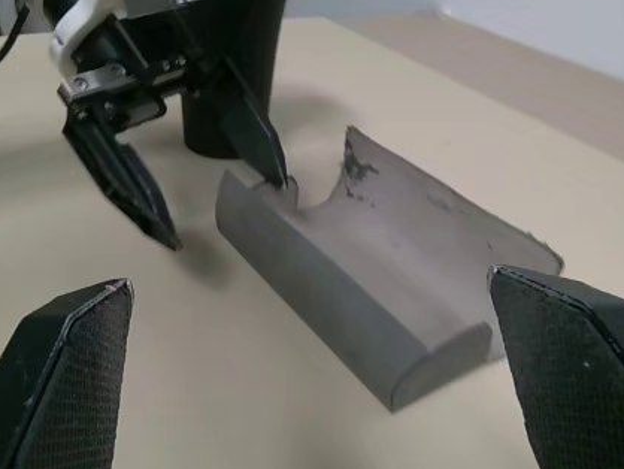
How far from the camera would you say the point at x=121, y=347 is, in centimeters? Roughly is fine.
Roughly 9 cm.
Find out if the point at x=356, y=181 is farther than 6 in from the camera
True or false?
True.
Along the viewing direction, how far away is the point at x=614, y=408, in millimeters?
Roughly 70 mm.
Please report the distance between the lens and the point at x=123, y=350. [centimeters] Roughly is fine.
Roughly 9 cm.
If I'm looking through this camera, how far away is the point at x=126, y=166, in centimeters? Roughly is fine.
Roughly 26 cm.
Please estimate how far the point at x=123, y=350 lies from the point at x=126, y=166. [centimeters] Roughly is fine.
Roughly 18 cm.
